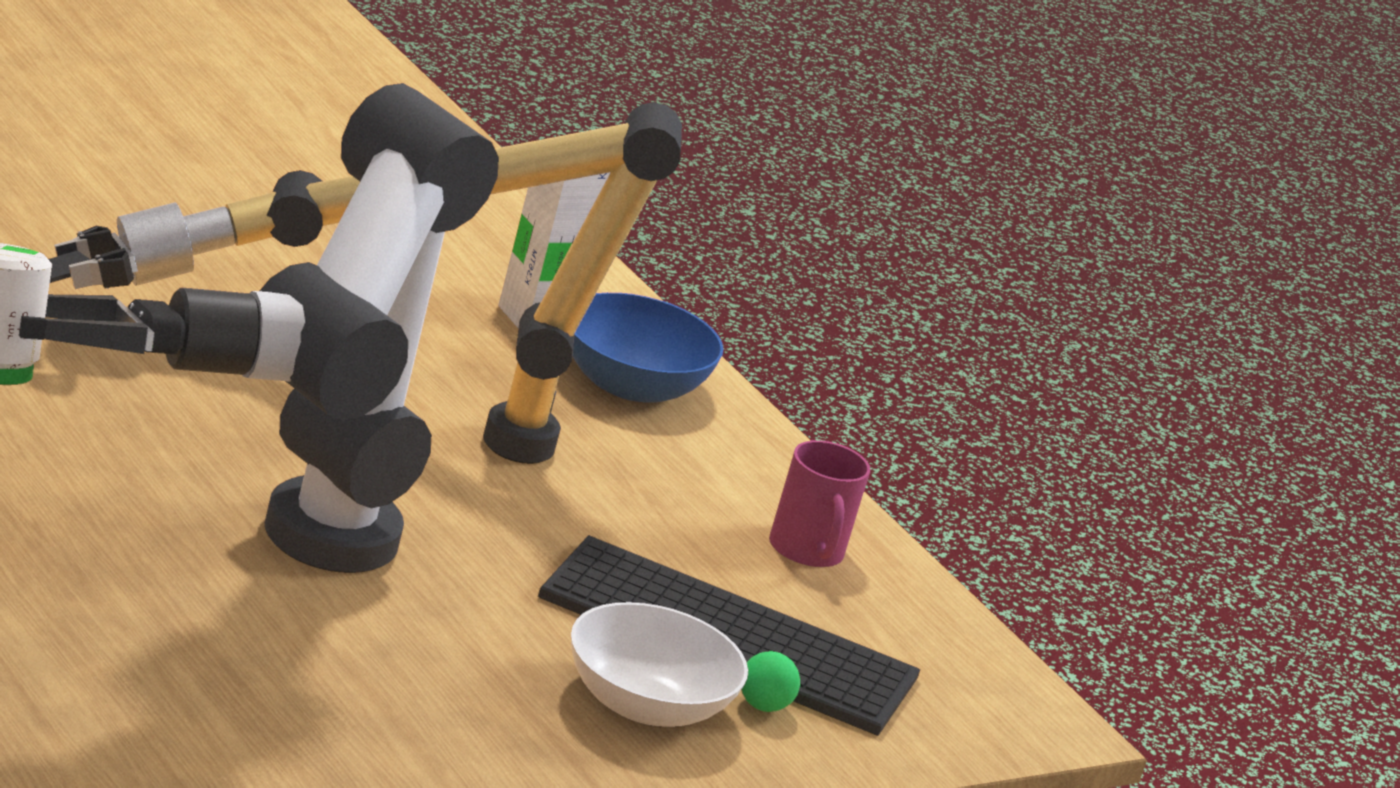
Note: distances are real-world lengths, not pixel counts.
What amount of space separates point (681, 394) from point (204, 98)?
0.781 m

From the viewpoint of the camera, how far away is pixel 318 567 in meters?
3.919

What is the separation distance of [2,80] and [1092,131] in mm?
3481

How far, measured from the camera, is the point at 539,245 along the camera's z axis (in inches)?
174.07

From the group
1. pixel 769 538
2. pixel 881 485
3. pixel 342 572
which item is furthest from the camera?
pixel 881 485

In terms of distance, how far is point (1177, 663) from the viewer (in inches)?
239.02

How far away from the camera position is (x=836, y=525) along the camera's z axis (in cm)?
410.4

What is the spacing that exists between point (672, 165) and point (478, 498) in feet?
1.274

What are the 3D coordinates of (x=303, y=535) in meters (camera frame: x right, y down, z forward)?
(-0.377, 0.134, 3.908)

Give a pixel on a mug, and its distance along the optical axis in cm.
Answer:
[819,503], 413.0 cm

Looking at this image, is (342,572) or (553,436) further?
(553,436)

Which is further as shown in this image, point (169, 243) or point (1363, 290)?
point (1363, 290)

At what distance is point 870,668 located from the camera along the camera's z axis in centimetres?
397.9

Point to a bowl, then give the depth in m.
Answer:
[644, 347], 4.465 m

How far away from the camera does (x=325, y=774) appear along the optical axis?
361.8 centimetres

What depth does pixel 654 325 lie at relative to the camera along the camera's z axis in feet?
14.661

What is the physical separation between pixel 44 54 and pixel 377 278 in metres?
1.272

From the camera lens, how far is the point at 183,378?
13.734 ft

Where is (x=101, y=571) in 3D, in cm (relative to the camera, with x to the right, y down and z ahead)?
(-55.6, 16.5, 382.2)
